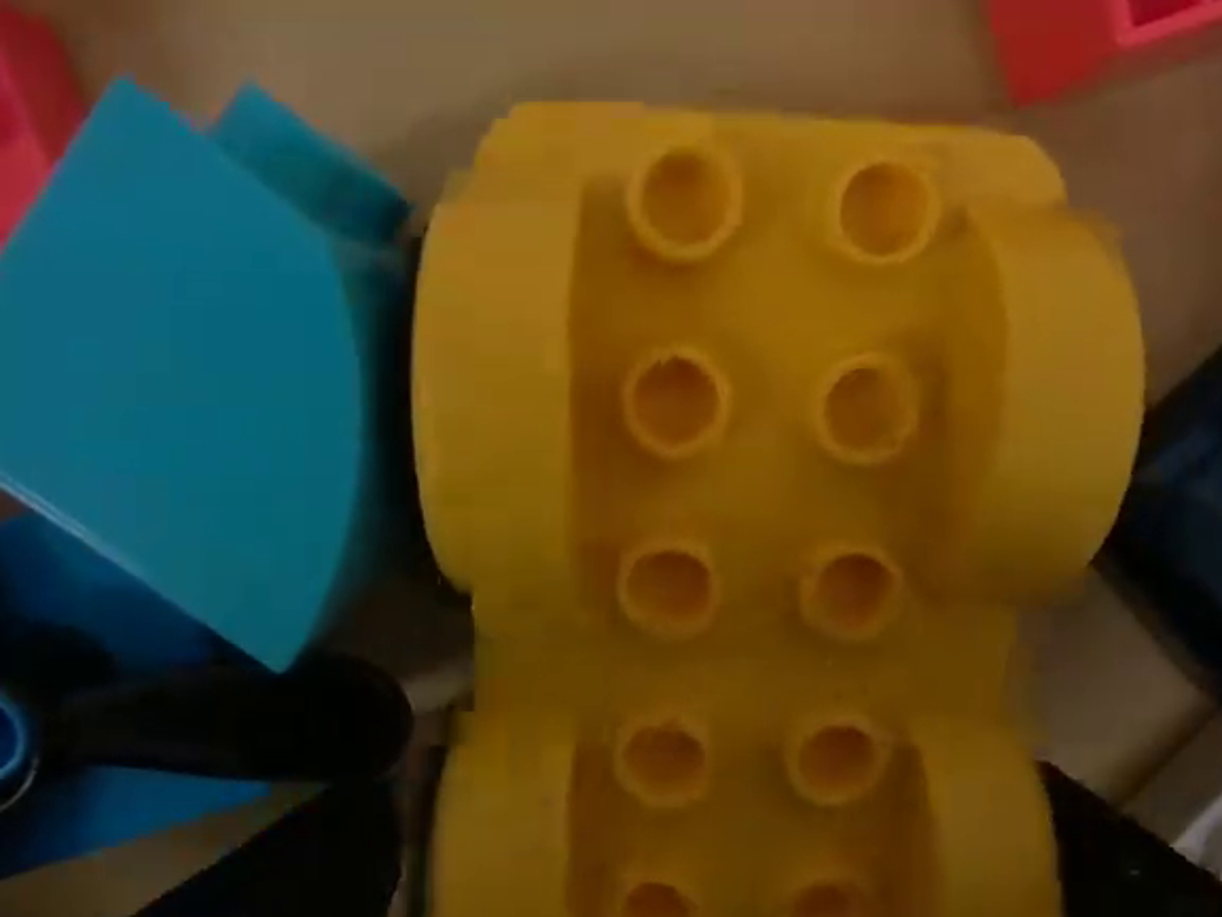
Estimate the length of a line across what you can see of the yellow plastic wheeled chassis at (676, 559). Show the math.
True size: about 5.4 cm
Edges: (437, 559), (1089, 559)
Size in the image = 1089 - 437 = 652 px
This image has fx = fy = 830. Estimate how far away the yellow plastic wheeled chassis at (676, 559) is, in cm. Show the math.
Distance from the camera = focal length * true size / size in the image = 830 * 5.4 / 652 = 6.9 cm
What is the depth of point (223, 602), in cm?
6.3
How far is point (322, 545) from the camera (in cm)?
6.3
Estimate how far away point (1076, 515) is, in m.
0.066
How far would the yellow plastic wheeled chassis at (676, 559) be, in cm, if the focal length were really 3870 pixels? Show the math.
Distance from the camera = focal length * true size / size in the image = 3870 * 5.4 / 652 = 32.1 cm
